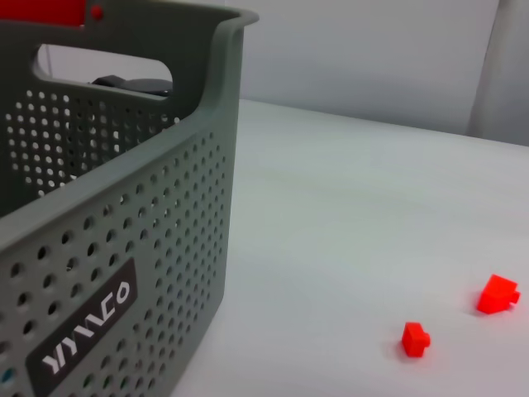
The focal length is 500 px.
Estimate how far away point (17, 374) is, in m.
0.150
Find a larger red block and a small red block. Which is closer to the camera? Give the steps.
Larger red block: at (498, 295), depth ≈ 36.4 cm
Small red block: at (416, 339), depth ≈ 31.6 cm
Depths: 31.6 < 36.4
Answer: small red block
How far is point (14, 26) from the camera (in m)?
0.356
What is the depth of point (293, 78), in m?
0.810
